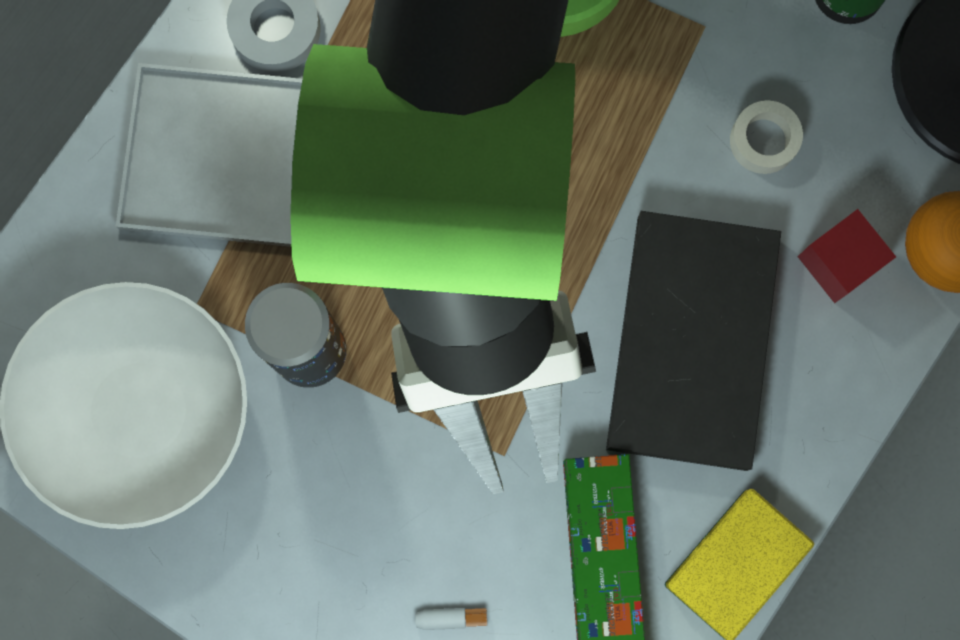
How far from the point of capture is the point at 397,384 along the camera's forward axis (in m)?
0.686

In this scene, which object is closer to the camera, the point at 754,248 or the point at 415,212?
the point at 415,212

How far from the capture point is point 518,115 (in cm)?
51.6

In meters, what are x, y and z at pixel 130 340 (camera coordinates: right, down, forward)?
(-0.247, 0.014, 1.092)

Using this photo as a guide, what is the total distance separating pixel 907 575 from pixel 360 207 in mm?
1342

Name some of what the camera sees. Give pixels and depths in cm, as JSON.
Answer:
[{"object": "box", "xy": [694, 341], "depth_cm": 107.4}, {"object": "sponge", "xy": [739, 564], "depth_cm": 105.1}]

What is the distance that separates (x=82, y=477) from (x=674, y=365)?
418 millimetres

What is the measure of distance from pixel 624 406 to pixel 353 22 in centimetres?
34.4

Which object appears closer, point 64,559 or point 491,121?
point 491,121

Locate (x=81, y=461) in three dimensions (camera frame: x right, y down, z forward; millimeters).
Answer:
(-278, 99, 1078)

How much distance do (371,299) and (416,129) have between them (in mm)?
594

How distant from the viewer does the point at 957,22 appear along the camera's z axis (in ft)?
3.672

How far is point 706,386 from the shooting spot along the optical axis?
106.9 centimetres

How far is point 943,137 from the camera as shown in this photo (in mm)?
1107

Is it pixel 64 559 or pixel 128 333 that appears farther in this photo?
pixel 64 559

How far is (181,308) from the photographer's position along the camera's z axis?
1.069 meters

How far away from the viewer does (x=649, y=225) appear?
1086 millimetres

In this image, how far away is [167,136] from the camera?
3.668 ft
